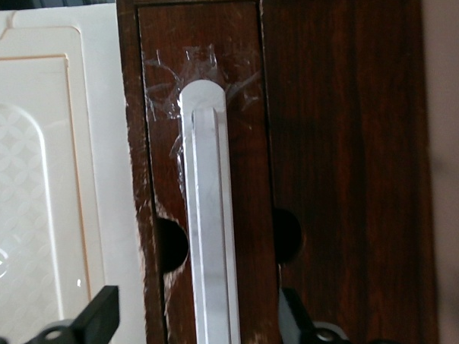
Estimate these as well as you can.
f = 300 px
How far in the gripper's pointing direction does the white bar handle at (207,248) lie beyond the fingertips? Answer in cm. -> 2.7cm.
